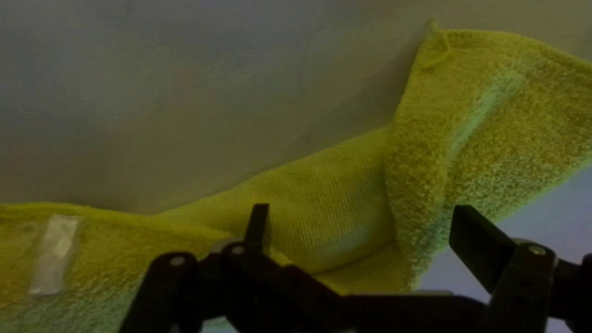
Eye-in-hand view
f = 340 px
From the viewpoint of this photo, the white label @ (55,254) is 15.9 centimetres away.
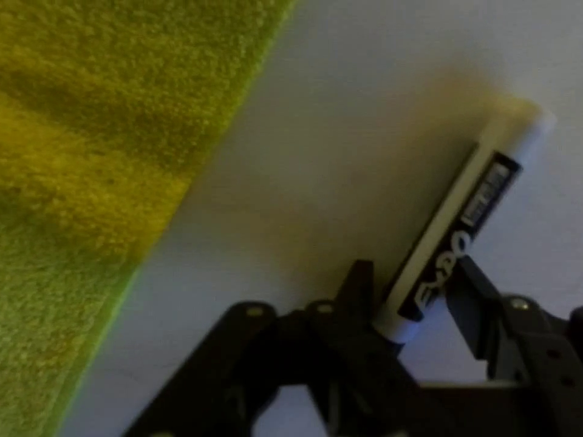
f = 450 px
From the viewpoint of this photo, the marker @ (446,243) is 14.6 centimetres away.
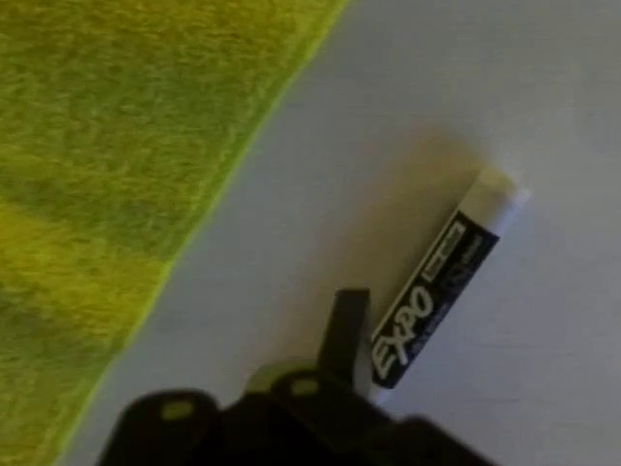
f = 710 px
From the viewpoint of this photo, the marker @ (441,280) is 23.5 centimetres away.
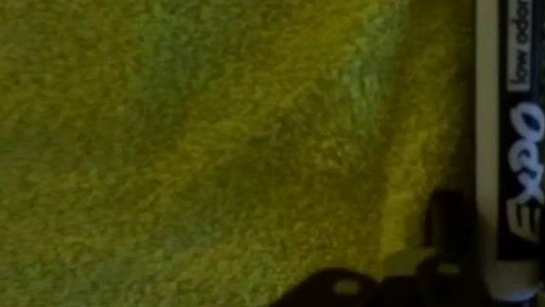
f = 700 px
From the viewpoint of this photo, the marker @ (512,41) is 14.2 centimetres away.
